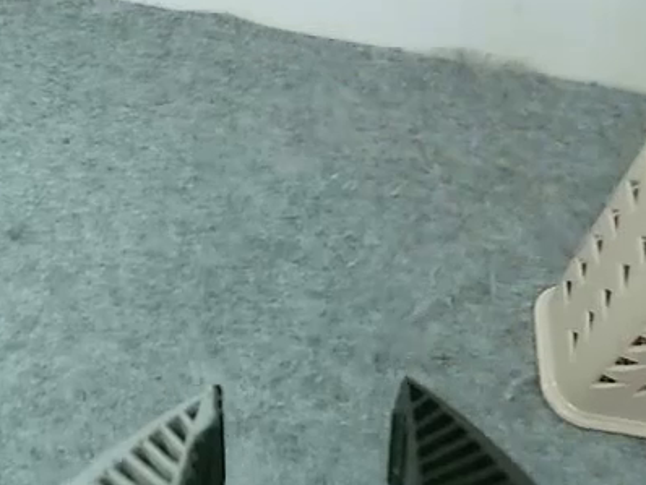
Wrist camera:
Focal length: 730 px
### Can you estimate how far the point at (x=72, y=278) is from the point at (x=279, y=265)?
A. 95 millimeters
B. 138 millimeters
A.

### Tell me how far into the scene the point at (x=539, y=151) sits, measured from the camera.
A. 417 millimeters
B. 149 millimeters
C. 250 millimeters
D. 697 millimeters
A.

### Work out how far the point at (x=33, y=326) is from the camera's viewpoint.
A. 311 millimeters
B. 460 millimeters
A.

